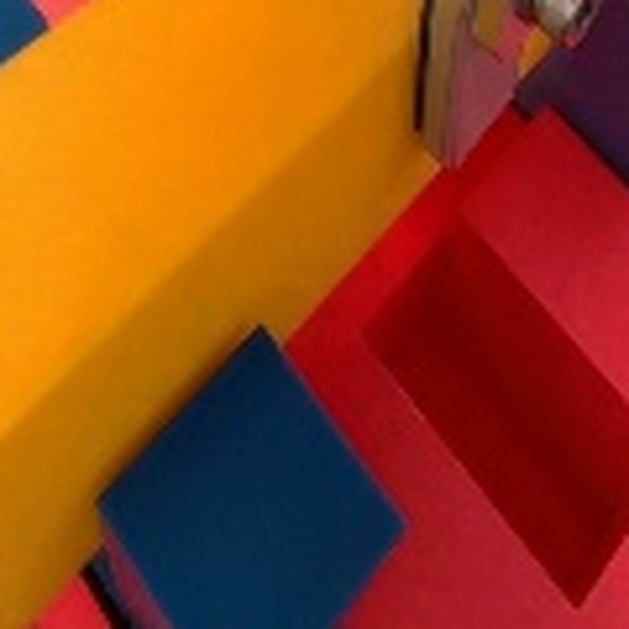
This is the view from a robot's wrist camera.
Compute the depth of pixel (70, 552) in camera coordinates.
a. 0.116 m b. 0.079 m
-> a
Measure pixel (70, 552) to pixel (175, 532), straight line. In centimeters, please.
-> 1.7 cm.
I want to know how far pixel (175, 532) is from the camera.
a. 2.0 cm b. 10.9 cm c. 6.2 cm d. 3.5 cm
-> b
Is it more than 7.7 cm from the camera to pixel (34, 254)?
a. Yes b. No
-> a
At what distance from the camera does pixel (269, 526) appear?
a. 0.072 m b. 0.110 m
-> b
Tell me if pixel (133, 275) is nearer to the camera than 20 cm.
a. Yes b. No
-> a
